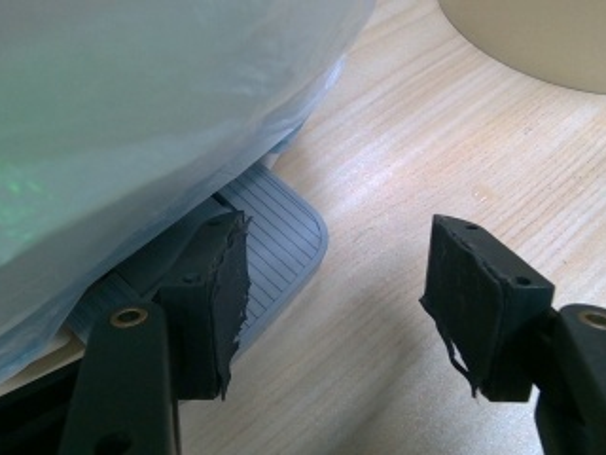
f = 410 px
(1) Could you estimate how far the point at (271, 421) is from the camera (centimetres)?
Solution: 10.0 cm
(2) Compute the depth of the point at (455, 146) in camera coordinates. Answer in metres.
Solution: 0.154 m
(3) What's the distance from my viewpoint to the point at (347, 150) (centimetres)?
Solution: 15.0 cm
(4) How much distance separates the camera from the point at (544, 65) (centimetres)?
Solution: 17.1 cm
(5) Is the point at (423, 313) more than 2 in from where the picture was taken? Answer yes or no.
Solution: yes
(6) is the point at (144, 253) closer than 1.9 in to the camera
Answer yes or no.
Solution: no
